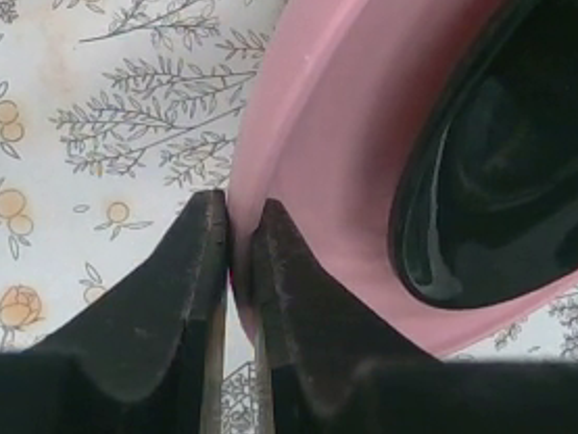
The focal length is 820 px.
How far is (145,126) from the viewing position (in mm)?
315

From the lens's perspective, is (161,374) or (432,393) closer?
(432,393)

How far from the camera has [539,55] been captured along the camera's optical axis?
169 millimetres

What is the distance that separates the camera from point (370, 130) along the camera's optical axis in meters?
0.154

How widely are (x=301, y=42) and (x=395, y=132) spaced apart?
0.170 feet

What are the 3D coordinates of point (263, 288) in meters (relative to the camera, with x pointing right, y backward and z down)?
(-0.003, -0.111, 0.009)

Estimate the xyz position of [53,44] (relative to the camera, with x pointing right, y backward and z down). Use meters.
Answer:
(-0.090, -0.302, -0.065)

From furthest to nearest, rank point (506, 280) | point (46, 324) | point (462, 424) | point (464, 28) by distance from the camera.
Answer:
point (46, 324)
point (506, 280)
point (464, 28)
point (462, 424)

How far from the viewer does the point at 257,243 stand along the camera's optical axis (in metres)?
0.127

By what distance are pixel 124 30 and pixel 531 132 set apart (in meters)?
0.172

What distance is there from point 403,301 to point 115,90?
0.526ft

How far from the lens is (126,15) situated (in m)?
0.301

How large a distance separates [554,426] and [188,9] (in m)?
0.286

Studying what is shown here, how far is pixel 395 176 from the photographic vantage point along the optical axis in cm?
16.9

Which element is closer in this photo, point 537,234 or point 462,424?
point 462,424

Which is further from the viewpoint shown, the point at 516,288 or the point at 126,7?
the point at 126,7

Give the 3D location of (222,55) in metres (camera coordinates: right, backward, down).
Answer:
(-0.026, -0.308, -0.062)

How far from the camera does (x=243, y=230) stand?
13.3 centimetres

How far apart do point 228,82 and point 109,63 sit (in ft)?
0.151

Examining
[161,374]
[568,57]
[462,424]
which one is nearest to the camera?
[462,424]

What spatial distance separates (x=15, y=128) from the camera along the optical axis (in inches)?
12.25

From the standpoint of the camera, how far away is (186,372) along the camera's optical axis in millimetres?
86
